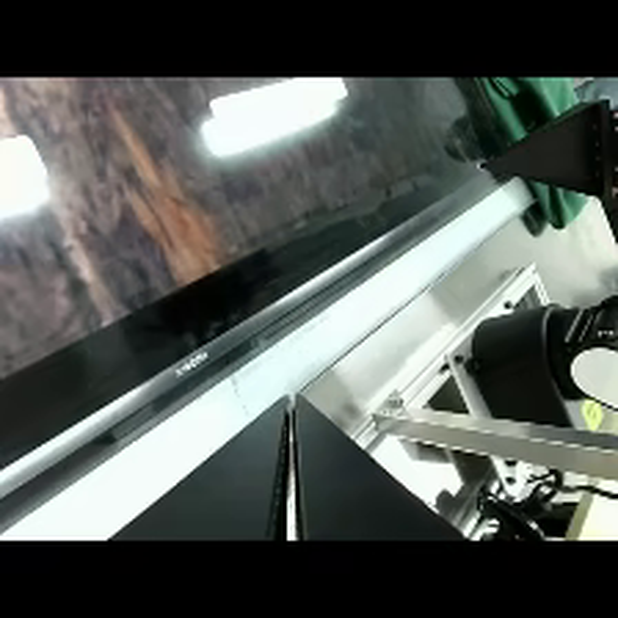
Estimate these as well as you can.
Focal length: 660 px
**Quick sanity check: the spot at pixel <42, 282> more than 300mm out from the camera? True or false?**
True

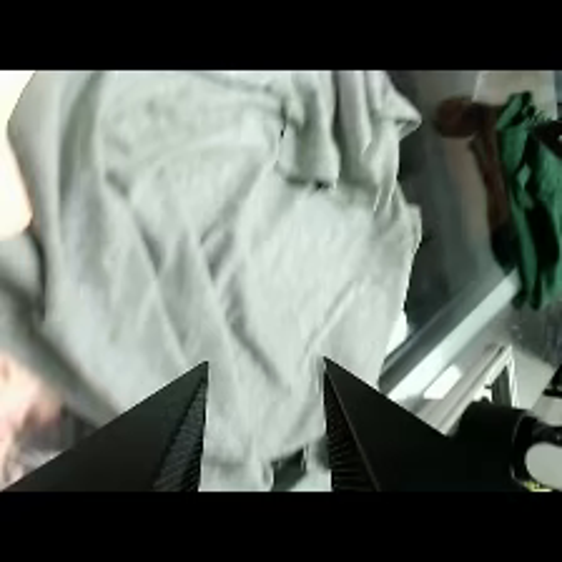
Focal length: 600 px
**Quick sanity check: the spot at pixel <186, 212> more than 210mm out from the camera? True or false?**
True

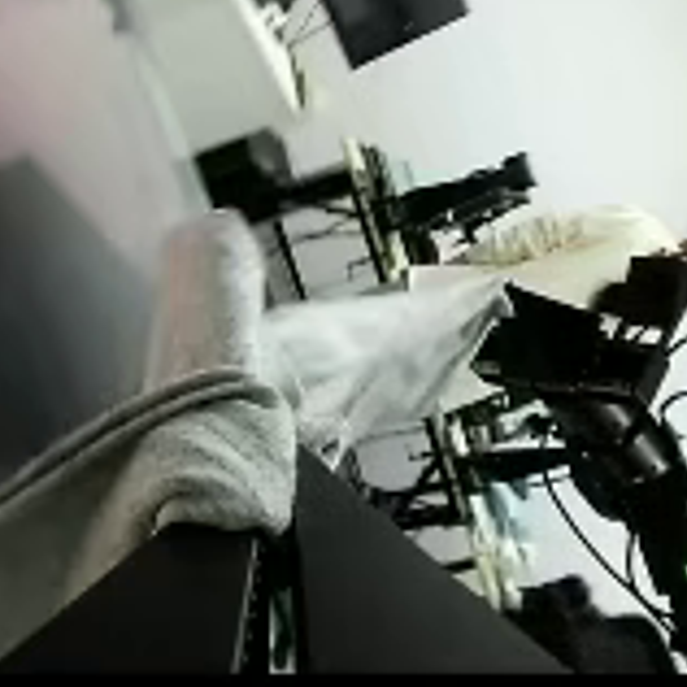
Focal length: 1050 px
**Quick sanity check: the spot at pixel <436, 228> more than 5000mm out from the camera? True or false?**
False

